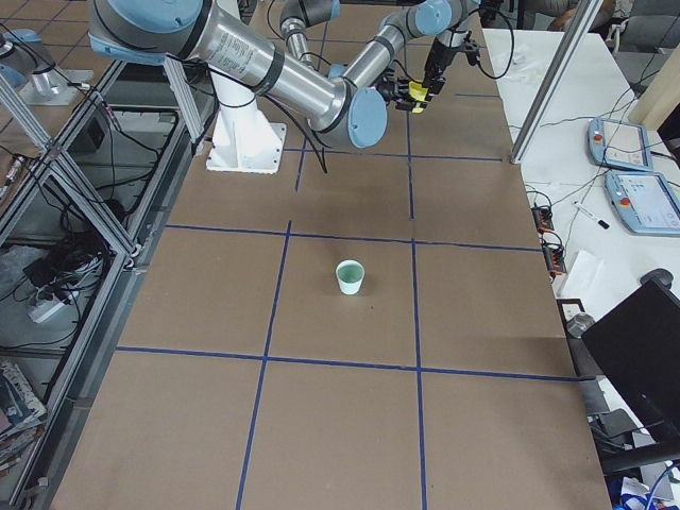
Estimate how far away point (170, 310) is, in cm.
110.3
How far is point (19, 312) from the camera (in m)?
1.878
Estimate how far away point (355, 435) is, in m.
0.917
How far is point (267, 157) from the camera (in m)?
1.443
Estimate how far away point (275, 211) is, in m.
1.309
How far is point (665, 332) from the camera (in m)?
0.756
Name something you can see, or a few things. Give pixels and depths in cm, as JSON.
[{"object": "aluminium frame post", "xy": [584, 17], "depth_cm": 101.4}, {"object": "black computer monitor", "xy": [635, 347], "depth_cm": 83.2}]
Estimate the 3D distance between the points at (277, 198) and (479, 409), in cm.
88.0
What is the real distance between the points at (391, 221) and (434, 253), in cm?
17.6
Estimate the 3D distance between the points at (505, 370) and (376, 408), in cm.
34.8
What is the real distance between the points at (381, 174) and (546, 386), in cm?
82.8
